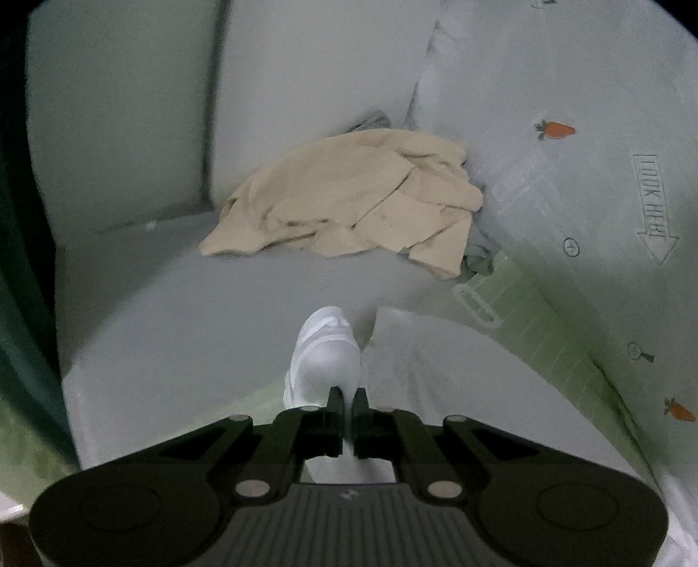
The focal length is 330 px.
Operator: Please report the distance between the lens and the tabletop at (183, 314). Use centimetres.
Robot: 33.9 cm
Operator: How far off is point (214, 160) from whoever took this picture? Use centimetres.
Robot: 40.7 cm
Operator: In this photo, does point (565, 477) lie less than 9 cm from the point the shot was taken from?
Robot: yes
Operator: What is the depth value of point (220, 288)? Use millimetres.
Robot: 380 mm
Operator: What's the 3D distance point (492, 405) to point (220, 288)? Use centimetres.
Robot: 35.4 cm
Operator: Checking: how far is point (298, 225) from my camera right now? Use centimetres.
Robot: 47.5 cm
